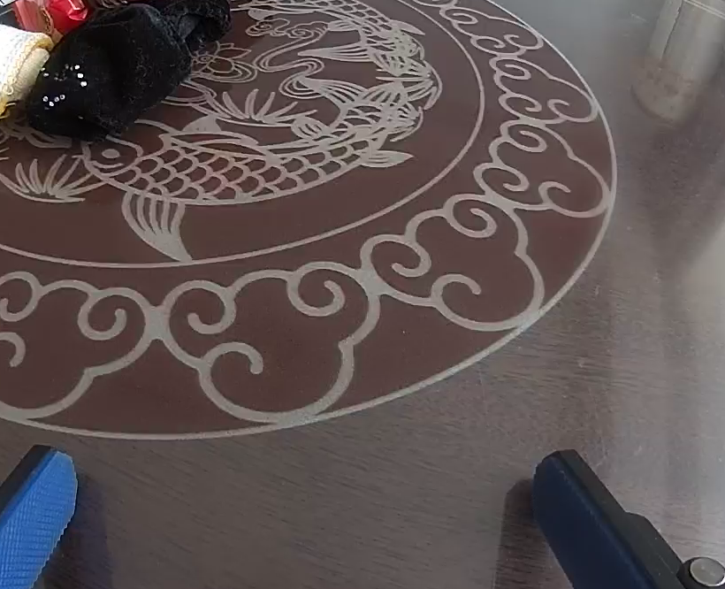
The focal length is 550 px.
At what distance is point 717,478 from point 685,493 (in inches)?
0.52

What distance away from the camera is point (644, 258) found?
166 mm

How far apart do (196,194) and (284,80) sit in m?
0.072

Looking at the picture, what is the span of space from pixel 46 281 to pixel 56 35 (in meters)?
0.113

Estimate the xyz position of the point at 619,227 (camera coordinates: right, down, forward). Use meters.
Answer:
(0.090, -0.023, 0.173)

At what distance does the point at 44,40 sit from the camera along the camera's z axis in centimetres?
16.4

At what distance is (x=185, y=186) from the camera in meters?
0.165

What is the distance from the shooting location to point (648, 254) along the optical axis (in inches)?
6.59

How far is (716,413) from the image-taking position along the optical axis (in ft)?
0.437

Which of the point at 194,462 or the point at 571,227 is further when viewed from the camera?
the point at 571,227

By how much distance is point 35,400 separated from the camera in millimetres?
117

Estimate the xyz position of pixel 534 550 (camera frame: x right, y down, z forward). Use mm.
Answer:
(40, 57, 109)

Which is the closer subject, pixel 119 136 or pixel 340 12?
pixel 119 136

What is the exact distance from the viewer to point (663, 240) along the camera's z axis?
0.567ft

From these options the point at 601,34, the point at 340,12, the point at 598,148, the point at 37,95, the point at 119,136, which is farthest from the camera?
the point at 601,34

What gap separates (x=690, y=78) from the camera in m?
0.260

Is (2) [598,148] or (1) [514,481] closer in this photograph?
(1) [514,481]

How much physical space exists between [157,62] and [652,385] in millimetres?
186

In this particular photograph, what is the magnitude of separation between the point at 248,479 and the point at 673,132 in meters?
0.233

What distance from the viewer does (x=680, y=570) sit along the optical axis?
0.068 meters

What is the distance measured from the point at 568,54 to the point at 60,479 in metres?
0.281

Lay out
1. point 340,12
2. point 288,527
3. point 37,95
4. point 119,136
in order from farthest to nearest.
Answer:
1. point 340,12
2. point 119,136
3. point 37,95
4. point 288,527

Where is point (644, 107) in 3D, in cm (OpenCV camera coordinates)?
(13.8, -8.9, 22.7)
